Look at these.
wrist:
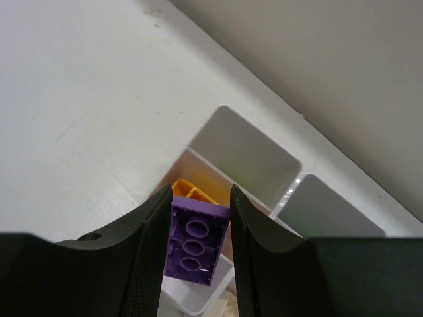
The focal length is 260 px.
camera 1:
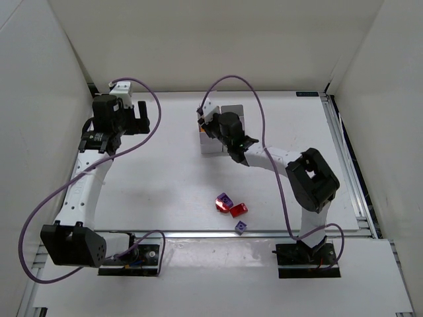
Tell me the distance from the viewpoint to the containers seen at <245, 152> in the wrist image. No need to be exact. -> 25 centimeters
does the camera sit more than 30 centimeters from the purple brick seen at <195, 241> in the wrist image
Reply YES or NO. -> NO
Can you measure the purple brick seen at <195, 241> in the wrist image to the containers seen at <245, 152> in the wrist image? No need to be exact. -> 13 centimeters
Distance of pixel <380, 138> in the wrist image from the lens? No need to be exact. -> 41 centimeters
